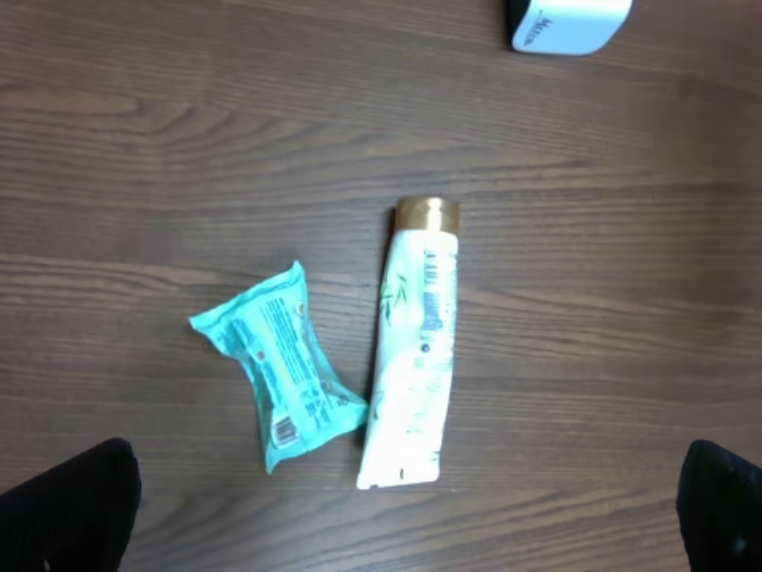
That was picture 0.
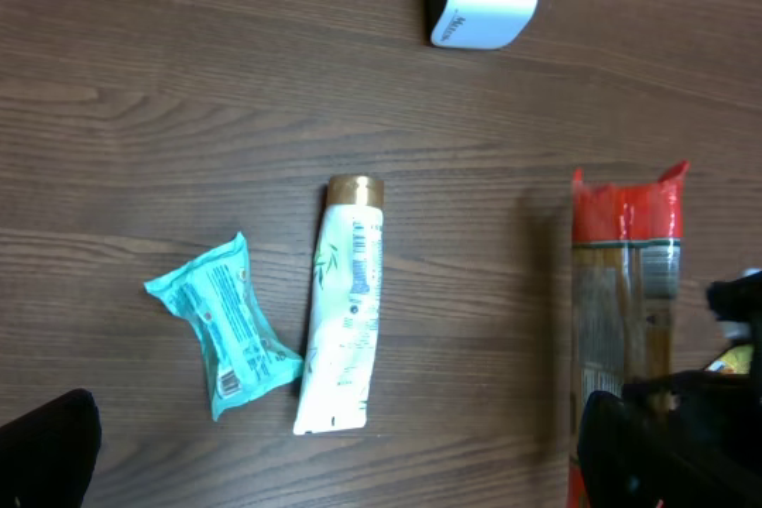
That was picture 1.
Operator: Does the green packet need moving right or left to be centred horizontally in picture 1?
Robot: right
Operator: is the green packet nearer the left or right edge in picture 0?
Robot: left
